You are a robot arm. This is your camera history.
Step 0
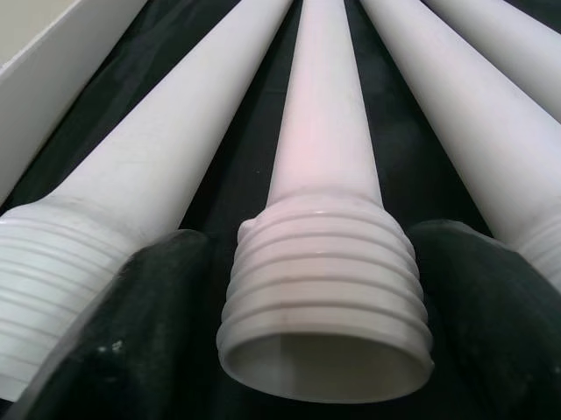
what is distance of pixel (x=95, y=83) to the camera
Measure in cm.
19.5 cm
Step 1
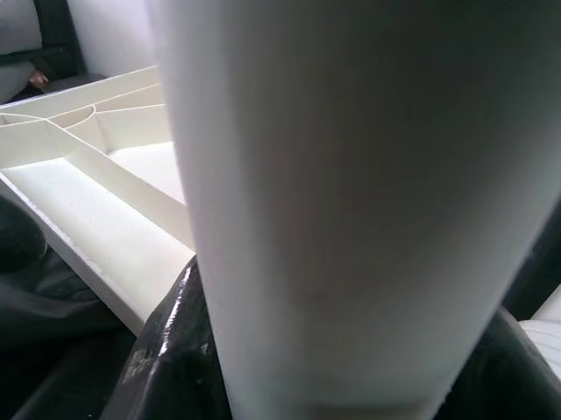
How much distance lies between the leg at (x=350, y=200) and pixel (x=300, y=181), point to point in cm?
0.7 cm
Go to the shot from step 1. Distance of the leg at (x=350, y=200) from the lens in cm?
4.9 cm
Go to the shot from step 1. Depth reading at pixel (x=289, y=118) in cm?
4.7 cm
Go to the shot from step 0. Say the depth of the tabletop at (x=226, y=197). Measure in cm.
13.3 cm
